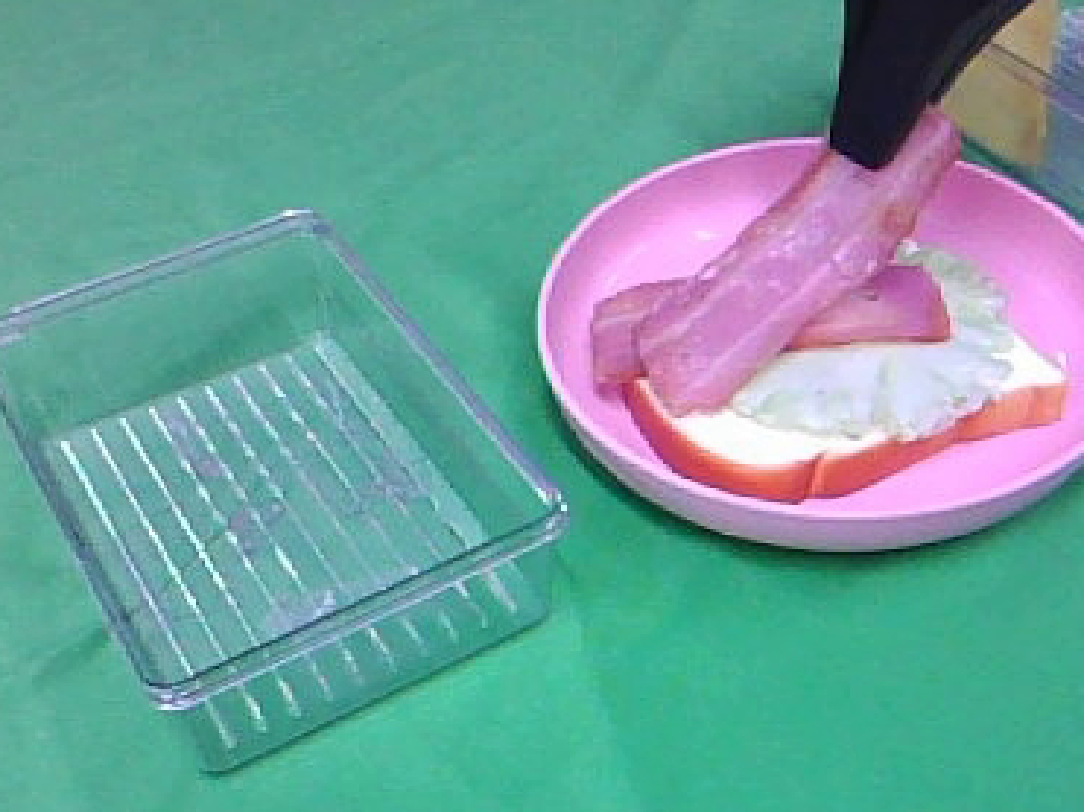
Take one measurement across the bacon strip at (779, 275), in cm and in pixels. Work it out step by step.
True span ≈ 13.0 cm
Endpoints: (654, 391), (946, 121)
Span in pixels = √((946 - 654)² + (391 - 121)²) = 398 px
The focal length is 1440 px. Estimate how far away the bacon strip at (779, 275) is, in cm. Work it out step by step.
Distance = focal length · true span / span in pixels = 1440 · 13.0 / 398 = 47.0 cm
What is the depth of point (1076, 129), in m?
0.579
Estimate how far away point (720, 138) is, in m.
0.641
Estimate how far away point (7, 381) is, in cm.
50.9
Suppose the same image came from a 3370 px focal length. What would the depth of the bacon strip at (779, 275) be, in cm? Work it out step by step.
Distance = focal length · true span / span in pixels = 3370 · 13.0 / 398 = 110.1 cm
